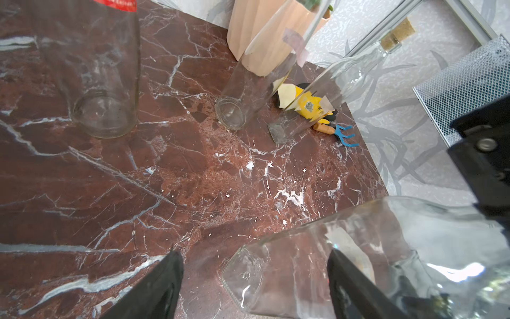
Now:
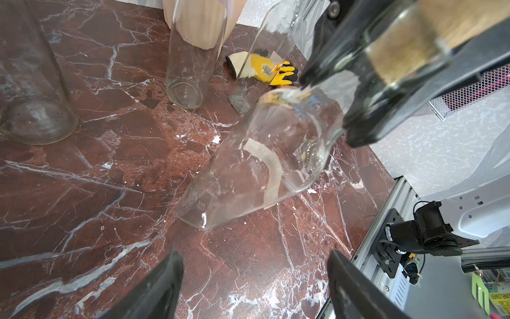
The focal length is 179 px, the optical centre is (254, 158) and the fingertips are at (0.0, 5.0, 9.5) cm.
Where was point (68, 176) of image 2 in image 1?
[115, 173]
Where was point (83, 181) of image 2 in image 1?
[126, 181]
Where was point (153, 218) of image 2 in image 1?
[179, 233]
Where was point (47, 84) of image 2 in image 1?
[119, 82]
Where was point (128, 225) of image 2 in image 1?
[156, 236]
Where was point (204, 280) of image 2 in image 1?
[214, 312]
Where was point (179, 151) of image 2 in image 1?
[215, 169]
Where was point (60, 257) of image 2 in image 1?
[92, 254]
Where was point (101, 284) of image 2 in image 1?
[120, 291]
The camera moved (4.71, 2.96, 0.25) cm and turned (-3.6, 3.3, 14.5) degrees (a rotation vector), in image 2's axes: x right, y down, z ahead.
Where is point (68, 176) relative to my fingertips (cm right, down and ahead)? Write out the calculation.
In image 1: (115, 173)
Lens distortion: small
Without the rotation = (115, 173) rotated by (3.6, -3.3, -14.5) degrees = (106, 199)
Disparity in x = 106 − 68 = 38 px
Pixels from centre = 106 − 254 = -148 px
Depth = (focal length × move right − pixels from centre × move ahead) / disparity = (179 × 4.71 − (-148) × 0.25) / 38 = (843.09 − (-37)) / 38 = 880.09 / 38 = 23.2 cm
Right of the camera ≈ -24.2 cm
Down from the camera ≈ 2.2 cm
From the fingertips = (right, down, depth) − fingertips = (-24.2, 2.2, 23.2) − (0.0, 5.0, 9.5) = (-24.2, -2.8, 13.7) cm
Would closing now pinch that exact spot? no
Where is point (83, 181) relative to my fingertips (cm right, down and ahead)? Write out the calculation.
In image 1: (126, 181)
Lens distortion: small
Without the rotation = (126, 181) rotated by (3.6, -3.3, -14.5) degrees = (120, 204)
Disparity in x = 120 − 83 = 37 px
Pixels from centre = 120 − 254 = -134 px
Depth = (focal length × move right − pixels from centre × move ahead) / disparity = (179 × 4.71 − (-134) × 0.25) / 37 = (843.09 − (-33.5)) / 37 = 876.59 / 37 = 23.7 cm
Right of the camera ≈ -22.7 cm
Down from the camera ≈ 2.9 cm
From the fingertips = (right, down, depth) − fingertips = (-22.7, 2.9, 23.7) − (0.0, 5.0, 9.5) = (-22.7, -2.1, 14.2) cm
Would closing now pinch that exact spot? no
